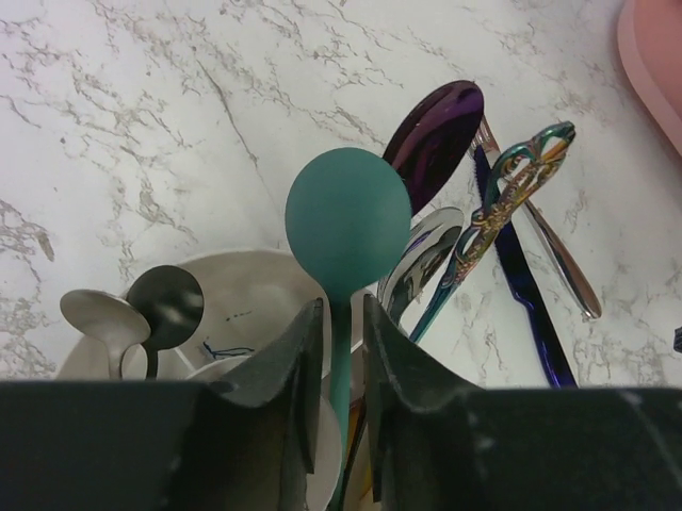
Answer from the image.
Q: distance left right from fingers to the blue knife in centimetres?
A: right 11.7 centimetres
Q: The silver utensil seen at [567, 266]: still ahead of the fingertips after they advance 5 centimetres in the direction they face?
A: yes
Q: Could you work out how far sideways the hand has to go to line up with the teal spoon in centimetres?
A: right 0.2 centimetres
